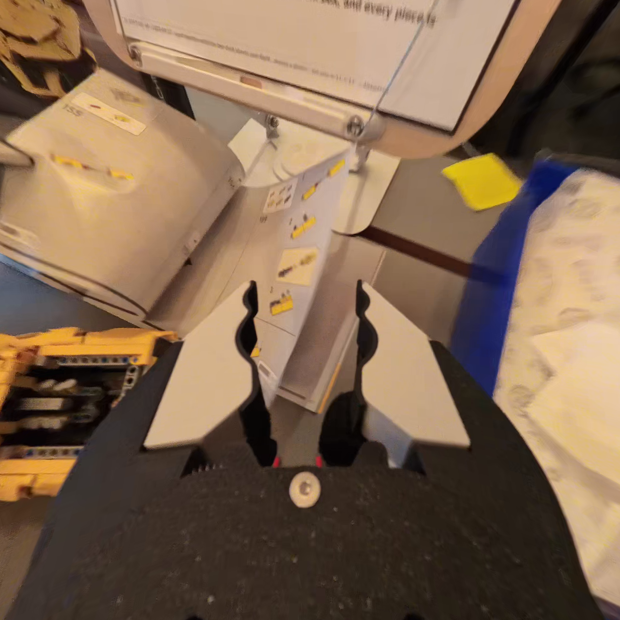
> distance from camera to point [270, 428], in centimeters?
Approximately 22.5 centimeters.
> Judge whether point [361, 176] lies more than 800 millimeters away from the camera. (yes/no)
No.
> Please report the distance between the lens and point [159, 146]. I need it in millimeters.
Approximately 234 millimeters.
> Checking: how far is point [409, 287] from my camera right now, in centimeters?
Approximately 28.1 centimeters.
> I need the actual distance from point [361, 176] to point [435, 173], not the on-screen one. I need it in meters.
Approximately 0.100 meters.
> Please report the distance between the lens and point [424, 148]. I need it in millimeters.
Approximately 180 millimeters.
